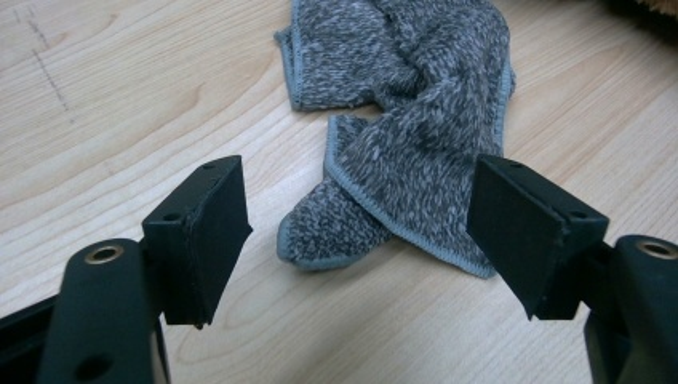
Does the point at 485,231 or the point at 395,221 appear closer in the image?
the point at 485,231

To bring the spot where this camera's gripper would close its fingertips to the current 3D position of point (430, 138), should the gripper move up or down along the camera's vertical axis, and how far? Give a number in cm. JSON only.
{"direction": "up", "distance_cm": 2.0}

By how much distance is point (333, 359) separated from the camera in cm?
14.1

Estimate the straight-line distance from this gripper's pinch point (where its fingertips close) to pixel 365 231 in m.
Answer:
0.044

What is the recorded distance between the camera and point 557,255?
74 mm

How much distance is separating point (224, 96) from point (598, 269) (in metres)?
0.195

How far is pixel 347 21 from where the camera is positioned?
0.707 ft

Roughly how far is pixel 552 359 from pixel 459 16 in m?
0.178

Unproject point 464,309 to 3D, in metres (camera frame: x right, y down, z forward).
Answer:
(0.055, 0.051, 0.151)

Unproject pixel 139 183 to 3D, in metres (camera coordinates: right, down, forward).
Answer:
(-0.102, -0.005, 0.176)

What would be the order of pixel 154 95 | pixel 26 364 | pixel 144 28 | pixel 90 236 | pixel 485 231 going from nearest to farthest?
pixel 26 364
pixel 485 231
pixel 90 236
pixel 154 95
pixel 144 28

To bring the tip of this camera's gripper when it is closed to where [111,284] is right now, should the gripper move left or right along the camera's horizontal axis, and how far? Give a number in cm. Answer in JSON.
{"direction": "left", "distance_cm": 4.6}

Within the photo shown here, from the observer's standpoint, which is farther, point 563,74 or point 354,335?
point 563,74

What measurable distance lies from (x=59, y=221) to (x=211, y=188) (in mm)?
131

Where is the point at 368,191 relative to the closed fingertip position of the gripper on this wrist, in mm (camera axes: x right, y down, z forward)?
(7, 4, 37)

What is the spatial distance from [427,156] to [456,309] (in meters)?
0.070

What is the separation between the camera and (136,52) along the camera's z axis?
222 millimetres

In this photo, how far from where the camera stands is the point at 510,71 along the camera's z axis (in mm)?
196

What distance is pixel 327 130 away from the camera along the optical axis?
19.5cm

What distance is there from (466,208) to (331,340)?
0.086 metres

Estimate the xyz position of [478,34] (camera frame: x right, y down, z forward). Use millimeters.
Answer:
(75, -85, 185)

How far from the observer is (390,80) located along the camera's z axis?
18.8 cm

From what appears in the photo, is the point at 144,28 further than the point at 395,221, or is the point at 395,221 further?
the point at 144,28

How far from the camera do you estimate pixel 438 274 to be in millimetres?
158

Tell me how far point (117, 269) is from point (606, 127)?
0.803 ft

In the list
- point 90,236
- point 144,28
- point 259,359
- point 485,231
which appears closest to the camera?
point 485,231

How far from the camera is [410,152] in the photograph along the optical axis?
0.515 ft
